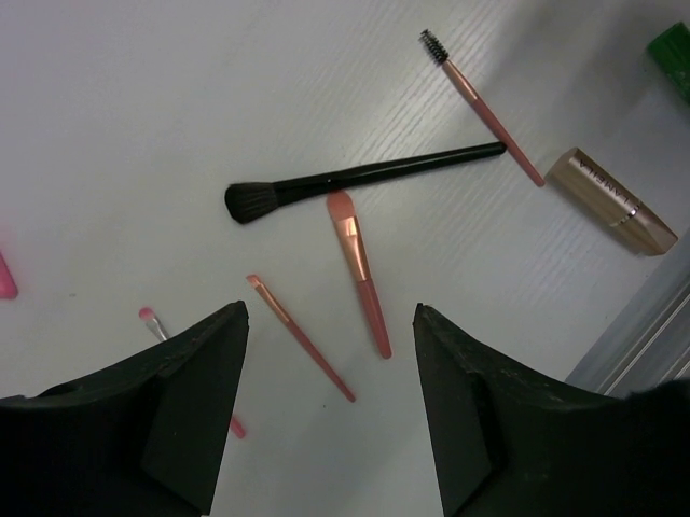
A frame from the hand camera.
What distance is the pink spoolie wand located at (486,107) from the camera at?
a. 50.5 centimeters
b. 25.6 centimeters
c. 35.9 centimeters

b

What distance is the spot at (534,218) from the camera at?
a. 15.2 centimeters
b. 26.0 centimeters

b

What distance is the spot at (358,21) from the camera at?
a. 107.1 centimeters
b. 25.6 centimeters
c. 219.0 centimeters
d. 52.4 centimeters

b

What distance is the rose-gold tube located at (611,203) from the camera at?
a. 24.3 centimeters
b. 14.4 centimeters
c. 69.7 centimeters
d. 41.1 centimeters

a

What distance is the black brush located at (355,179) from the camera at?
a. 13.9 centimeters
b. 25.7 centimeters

b

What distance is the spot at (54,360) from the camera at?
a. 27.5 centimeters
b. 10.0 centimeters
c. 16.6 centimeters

a

